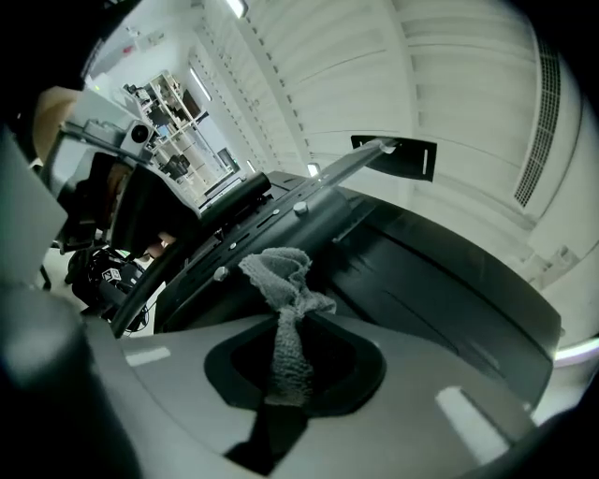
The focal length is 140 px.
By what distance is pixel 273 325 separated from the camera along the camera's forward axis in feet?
0.275

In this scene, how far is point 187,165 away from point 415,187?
4.154 m

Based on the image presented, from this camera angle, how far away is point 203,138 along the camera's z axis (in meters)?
3.452

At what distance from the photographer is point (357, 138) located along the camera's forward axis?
37.3cm

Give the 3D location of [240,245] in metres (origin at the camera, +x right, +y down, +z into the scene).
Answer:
(-0.093, 0.009, 0.210)

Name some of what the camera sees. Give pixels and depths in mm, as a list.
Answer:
- cloth [280,271]: 115 mm

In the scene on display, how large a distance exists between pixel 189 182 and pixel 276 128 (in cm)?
300.2

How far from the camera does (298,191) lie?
0.819 ft

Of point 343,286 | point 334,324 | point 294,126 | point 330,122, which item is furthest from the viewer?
point 294,126

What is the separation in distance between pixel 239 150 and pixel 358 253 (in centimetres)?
537.3

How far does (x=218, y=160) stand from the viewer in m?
3.925

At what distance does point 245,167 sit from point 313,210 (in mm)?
5385

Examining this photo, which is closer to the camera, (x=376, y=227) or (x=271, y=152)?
(x=376, y=227)

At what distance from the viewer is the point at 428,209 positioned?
1235mm

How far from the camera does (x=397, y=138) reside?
266mm

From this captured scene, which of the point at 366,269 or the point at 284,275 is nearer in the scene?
the point at 284,275

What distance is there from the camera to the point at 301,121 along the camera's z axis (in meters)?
1.802

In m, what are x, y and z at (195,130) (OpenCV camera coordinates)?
(-3.321, -3.474, 3.193)
